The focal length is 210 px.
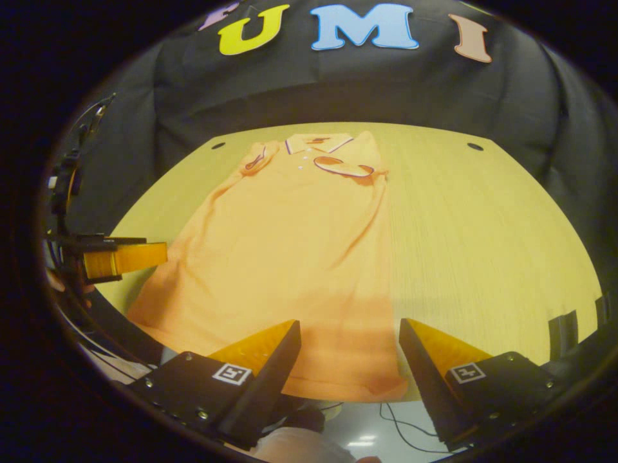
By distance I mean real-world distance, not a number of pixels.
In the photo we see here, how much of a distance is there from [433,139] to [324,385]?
638 mm

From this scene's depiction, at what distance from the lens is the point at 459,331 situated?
0.461 feet

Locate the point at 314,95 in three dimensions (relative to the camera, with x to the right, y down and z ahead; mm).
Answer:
(-11, -514, 550)

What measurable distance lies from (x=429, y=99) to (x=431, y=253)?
2.003 feet

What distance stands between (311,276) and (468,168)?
406 millimetres

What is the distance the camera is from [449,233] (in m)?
0.23

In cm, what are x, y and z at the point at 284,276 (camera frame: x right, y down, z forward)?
(-2.8, 5.6, 22.3)

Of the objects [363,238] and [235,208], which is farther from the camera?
[235,208]

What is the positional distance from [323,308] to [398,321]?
0.244 ft

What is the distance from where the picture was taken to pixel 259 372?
3.00 inches

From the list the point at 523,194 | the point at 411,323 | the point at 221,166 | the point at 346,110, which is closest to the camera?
the point at 411,323

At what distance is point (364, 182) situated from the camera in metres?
0.31

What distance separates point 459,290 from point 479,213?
16.0 centimetres

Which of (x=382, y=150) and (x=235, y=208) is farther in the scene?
(x=382, y=150)

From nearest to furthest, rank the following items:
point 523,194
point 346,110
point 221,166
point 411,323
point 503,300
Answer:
point 411,323, point 503,300, point 523,194, point 221,166, point 346,110

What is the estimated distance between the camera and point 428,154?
380 mm

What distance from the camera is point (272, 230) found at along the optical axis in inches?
10.83

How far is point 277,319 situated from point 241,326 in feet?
0.14

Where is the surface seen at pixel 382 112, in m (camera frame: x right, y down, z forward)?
(0.214, -0.445, 0.538)

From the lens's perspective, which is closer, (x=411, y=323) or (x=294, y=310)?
(x=411, y=323)

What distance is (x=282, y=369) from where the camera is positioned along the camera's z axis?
96 millimetres

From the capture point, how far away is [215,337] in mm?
180

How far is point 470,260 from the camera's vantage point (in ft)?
0.63
